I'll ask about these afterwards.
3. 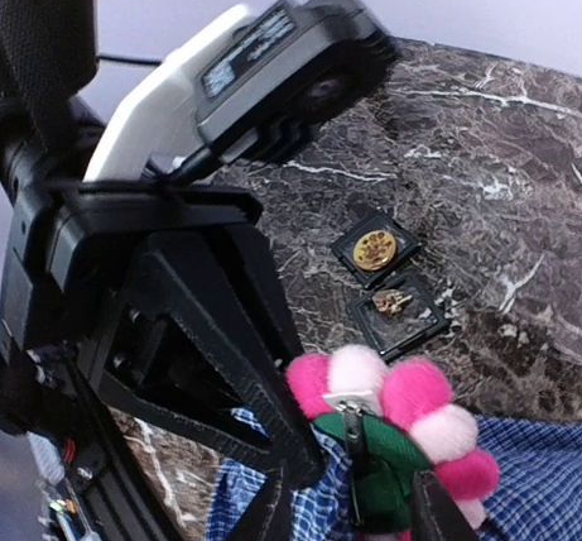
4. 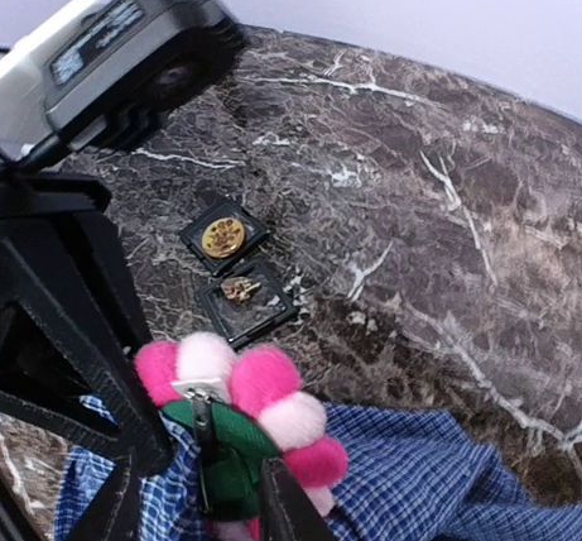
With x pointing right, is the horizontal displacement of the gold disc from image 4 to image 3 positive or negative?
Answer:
Positive.
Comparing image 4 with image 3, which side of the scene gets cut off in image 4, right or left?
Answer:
Left.
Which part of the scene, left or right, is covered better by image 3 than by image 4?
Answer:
Left.
